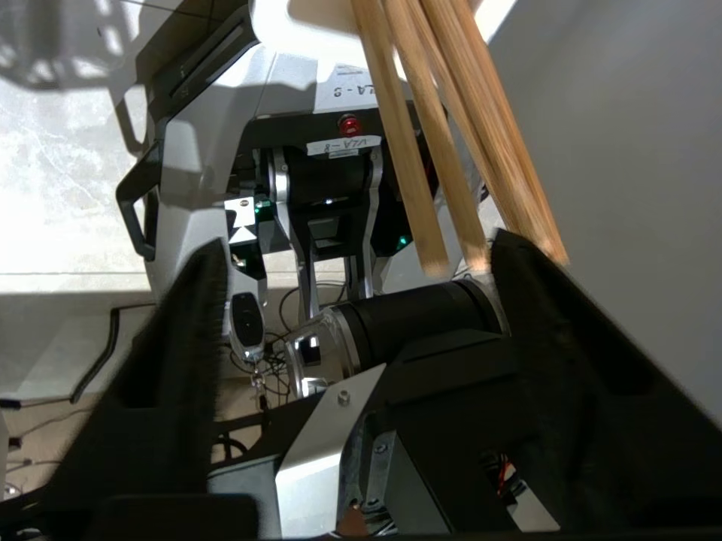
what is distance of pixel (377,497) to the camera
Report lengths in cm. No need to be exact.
Close to 44 centimetres.

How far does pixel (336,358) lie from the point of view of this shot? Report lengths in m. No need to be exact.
Pixel (336,358) sits about 0.50 metres away.

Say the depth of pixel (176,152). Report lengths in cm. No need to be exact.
Roughly 57 centimetres.

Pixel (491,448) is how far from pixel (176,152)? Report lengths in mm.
Roughly 468 millimetres.

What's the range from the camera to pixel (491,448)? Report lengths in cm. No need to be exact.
Somewhere near 37 centimetres.

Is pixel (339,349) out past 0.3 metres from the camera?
Yes

